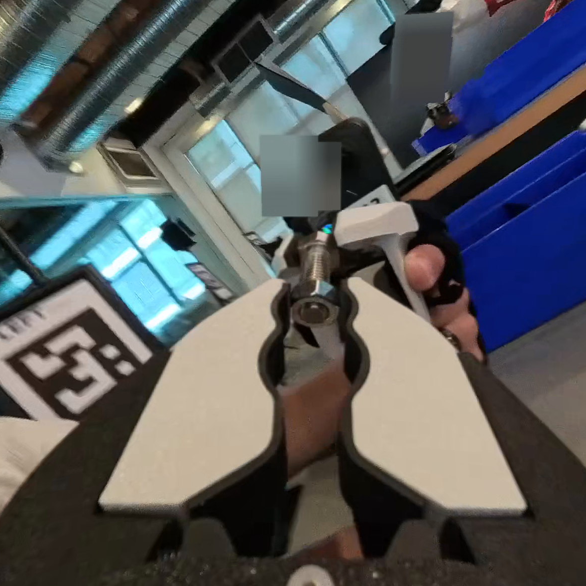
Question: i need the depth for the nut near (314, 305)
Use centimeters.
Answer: around 13.7 cm

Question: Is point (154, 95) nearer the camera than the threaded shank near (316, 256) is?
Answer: no

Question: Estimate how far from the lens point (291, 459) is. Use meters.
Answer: around 0.402 m

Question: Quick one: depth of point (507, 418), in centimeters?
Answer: around 7.4 cm

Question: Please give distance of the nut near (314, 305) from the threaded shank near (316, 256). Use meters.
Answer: around 0.023 m

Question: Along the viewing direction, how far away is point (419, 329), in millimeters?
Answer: around 99 mm

